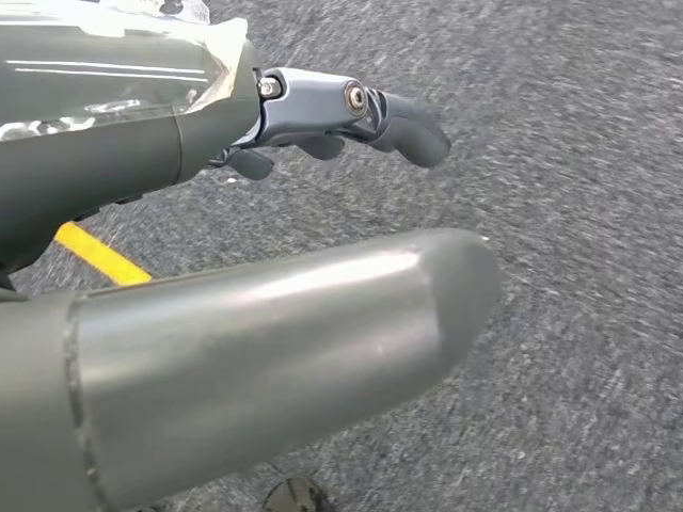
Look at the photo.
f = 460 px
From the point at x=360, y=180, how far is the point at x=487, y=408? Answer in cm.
35.5 cm.
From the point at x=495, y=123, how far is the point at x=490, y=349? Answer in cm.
31.2 cm.
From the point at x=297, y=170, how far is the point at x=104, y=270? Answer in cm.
37.2 cm.
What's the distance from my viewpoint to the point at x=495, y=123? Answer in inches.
25.5 in.
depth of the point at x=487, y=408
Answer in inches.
22.5 in.
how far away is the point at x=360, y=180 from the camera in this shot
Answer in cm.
68.1 cm.
